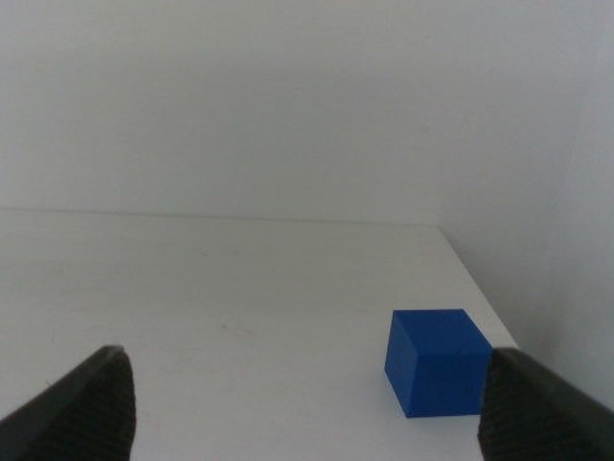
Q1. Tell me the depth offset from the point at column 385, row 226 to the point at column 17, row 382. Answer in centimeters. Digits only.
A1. -30.1

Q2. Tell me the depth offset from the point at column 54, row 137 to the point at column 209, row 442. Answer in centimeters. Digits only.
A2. -27.2

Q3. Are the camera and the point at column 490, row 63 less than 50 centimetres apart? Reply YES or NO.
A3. NO.

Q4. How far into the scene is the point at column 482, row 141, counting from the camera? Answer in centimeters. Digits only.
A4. 64.8

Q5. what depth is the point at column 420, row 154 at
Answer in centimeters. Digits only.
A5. 64.9

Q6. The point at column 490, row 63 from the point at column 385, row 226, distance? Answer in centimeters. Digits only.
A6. 20.7

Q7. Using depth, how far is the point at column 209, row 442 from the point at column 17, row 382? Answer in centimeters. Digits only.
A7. 14.1

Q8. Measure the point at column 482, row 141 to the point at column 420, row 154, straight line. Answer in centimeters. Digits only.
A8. 6.9

